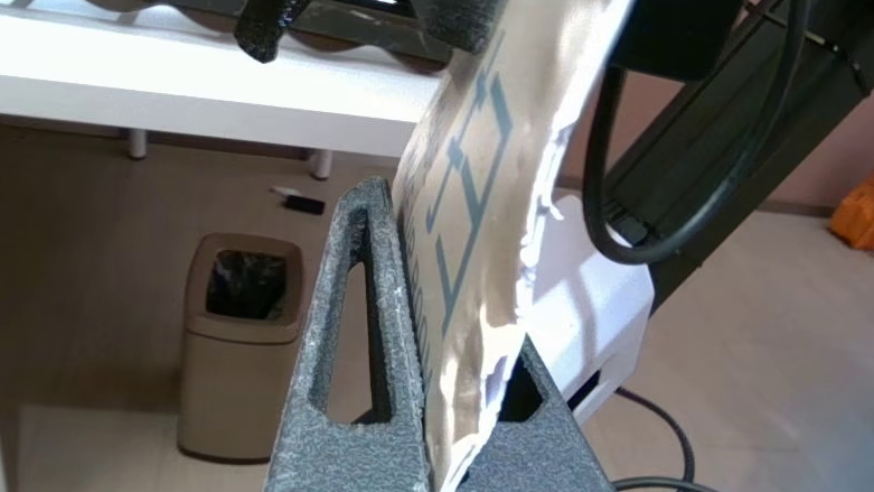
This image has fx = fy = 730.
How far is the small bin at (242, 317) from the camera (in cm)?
112.4
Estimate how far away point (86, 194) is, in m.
1.614
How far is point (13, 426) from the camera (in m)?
1.092
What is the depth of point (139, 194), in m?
1.648
